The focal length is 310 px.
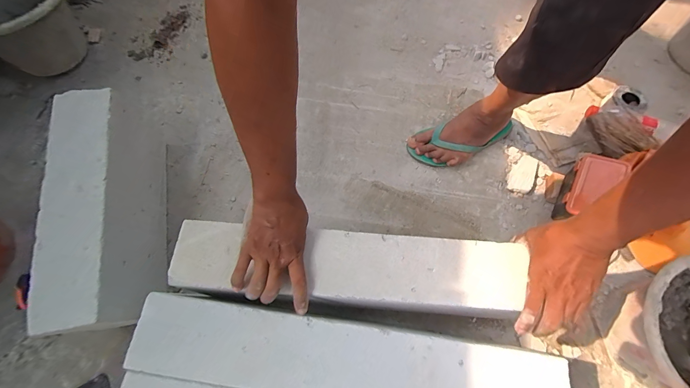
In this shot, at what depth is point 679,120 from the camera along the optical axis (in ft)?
2.74

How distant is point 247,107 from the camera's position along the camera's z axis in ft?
0.99

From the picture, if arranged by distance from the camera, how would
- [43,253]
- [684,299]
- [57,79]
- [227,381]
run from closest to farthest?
[227,381], [43,253], [684,299], [57,79]

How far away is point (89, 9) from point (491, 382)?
1.39m

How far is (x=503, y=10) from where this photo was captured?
3.108ft

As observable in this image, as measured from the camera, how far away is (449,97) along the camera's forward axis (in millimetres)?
817

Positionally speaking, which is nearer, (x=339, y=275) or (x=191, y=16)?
(x=339, y=275)

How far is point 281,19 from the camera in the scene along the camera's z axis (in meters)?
0.28

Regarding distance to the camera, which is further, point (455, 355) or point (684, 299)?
point (684, 299)

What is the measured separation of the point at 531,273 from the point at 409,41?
2.337 ft

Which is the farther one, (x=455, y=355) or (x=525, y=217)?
(x=525, y=217)

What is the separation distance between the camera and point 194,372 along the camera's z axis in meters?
0.41

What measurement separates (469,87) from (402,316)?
24.20 inches

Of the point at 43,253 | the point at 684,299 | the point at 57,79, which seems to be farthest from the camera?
the point at 57,79

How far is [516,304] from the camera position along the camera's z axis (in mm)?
438

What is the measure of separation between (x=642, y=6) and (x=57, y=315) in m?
0.84

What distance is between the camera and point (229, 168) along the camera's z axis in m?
0.74

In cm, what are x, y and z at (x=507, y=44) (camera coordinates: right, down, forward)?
(46.6, -42.9, 87.9)

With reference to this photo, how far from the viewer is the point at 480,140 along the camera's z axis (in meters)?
0.69

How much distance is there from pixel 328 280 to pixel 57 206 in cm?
45.6

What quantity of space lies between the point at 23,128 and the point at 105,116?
46.0 centimetres

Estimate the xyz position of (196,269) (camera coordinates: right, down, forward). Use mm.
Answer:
(-221, 113, 455)

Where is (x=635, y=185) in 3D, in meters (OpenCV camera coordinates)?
(0.308, -0.009, 0.324)
